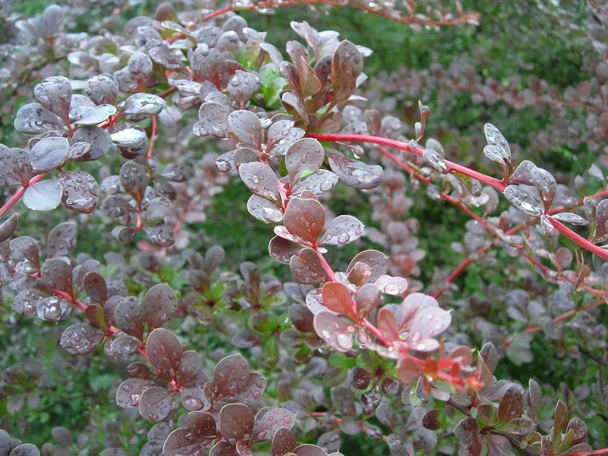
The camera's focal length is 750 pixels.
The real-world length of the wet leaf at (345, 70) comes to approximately 2.2 centimeters.
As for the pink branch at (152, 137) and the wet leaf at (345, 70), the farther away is the pink branch.
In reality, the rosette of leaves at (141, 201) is 3.4 centimeters wide.
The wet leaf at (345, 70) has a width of 1.1 centimeters.
